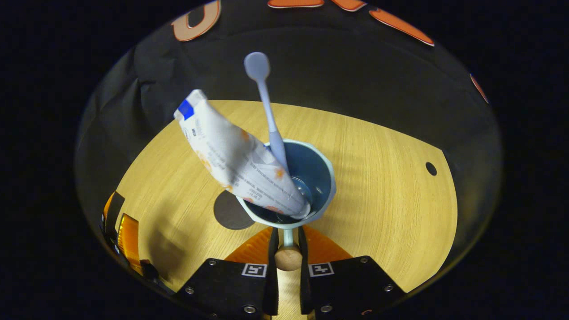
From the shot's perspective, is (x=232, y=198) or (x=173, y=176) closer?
(x=232, y=198)

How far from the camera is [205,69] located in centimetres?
33.3

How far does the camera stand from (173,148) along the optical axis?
331mm

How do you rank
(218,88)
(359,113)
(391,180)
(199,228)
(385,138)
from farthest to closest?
1. (218,88)
2. (359,113)
3. (385,138)
4. (391,180)
5. (199,228)

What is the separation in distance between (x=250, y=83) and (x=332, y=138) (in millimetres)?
339

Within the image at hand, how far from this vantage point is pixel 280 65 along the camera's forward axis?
32.5 cm

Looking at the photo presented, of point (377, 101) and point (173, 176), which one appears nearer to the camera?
point (173, 176)

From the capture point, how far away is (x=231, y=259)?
0.219ft

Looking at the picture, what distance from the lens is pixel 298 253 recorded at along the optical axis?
0.265 ft

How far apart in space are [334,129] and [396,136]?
194 mm

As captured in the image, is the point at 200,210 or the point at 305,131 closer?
the point at 200,210

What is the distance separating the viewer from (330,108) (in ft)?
1.289

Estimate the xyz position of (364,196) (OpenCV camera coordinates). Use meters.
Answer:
(0.137, 0.070, 0.211)

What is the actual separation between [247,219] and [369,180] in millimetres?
227

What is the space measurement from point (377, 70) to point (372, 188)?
1.021 ft

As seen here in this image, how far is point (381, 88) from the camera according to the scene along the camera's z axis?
0.263 metres

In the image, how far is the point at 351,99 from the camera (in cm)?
34.1

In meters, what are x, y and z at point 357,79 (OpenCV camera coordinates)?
(0.184, -0.237, 0.277)

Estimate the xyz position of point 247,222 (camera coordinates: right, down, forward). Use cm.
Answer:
(-5.9, 10.9, 19.9)

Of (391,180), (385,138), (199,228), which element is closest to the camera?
(199,228)

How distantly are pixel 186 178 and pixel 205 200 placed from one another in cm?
8.8

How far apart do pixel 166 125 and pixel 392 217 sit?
832 mm

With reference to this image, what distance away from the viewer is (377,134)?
315 millimetres
